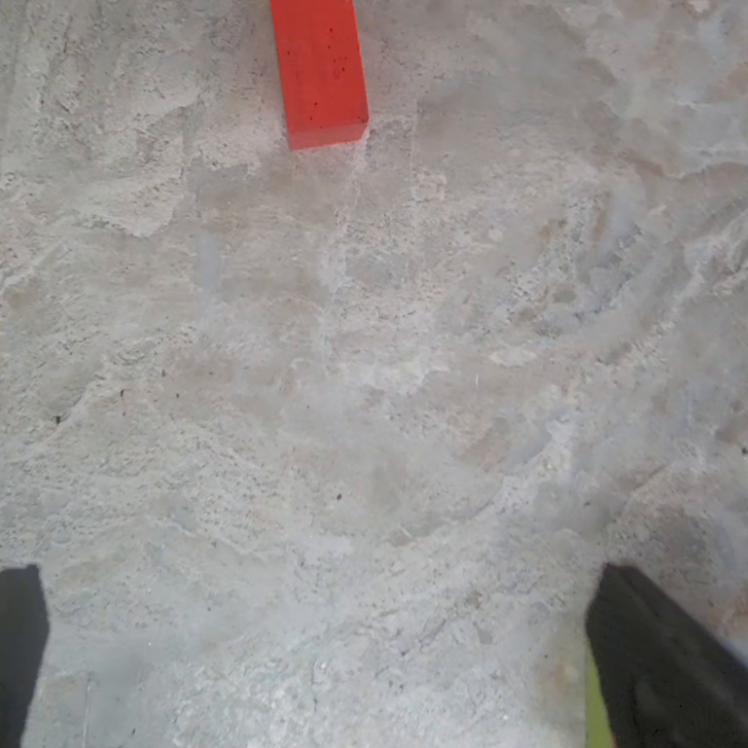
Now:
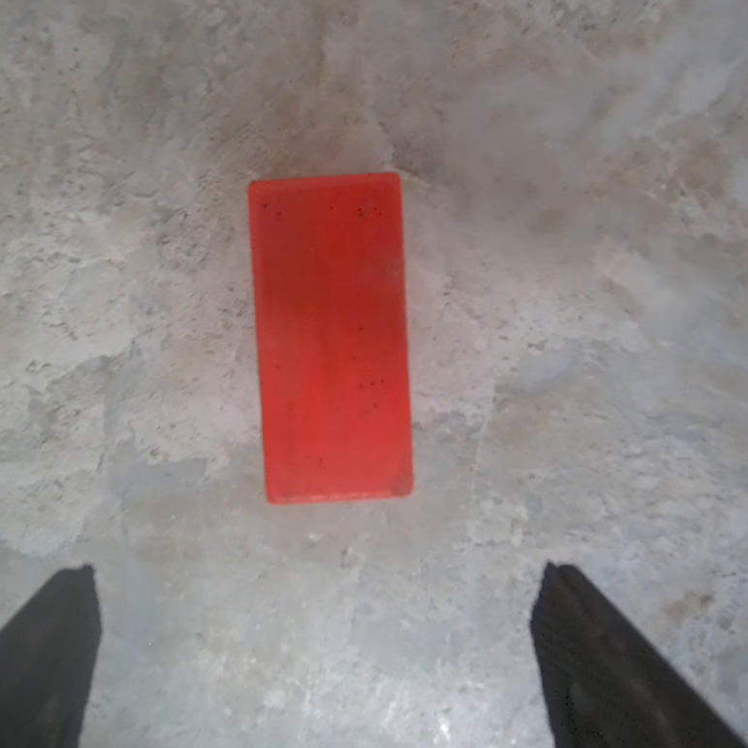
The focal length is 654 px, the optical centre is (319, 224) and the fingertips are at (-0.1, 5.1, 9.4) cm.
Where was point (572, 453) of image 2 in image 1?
[468, 139]
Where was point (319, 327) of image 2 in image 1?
[308, 34]
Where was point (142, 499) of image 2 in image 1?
[209, 193]
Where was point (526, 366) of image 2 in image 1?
[434, 89]
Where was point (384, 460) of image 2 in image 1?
[352, 100]
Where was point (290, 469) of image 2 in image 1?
[299, 110]
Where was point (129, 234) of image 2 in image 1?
[193, 33]
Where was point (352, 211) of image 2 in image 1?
out of view
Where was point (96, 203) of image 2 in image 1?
[173, 17]
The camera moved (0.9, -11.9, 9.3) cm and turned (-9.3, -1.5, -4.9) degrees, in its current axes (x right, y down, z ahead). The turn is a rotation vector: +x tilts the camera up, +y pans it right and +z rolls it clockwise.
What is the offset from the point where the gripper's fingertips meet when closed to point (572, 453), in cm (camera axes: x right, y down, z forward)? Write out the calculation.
Match in image 1: (468, 139)
Lens distortion: small
With the camera's turn undone = (468, 139) rotated by (9.3, 1.5, 4.9) degrees = (503, 41)
Parallax in y = 41 - 453 = -412 px
Pixels from centre = 41 - 224 = -183 px
Depth = (focal length * move down - pixels from centre * move ahead) / parallax = (654 * (-11.9) - (-183) * 9.3) / (-412) = (-7782.6 - (-1701.9)) / (-412) = -6080.7 / (-412) = 14.8 cm
Right of the camera: about 5.7 cm
Down from the camera: about 4.8 cm
Offset = (right, down, depth) - fingertips = (5.7, 4.8, 14.8) - (-0.1, 5.1, 9.4) = (5.8, -0.3, 5.4) cm
Would closing now pinch that exact spot? no
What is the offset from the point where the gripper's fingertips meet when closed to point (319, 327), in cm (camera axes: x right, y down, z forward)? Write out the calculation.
Match in image 1: (308, 34)
Lens distortion: small
With the camera's turn undone = (308, 34) rotated by (9.3, 1.5, 4.9) degrees = (347, -87)
Parallax in y = -87 - 327 = -414 px
Pixels from centre = -87 - 224 = -311 px
Depth = (focal length * move down - pixels from centre * move ahead) / parallax = (654 * (-11.9) - (-311) * 9.3) / (-414) = (-7782.6 - (-2892.3)) / (-414) = -4890.3 / (-414) = 11.8 cm
Right of the camera: about 0.0 cm
Down from the camera: about 1.7 cm
Offset = (right, down, depth) - fingertips = (0.0, 1.7, 11.8) - (-0.1, 5.1, 9.4) = (0.1, -3.4, 2.4) cm
Would closing now pinch that exact spot? no
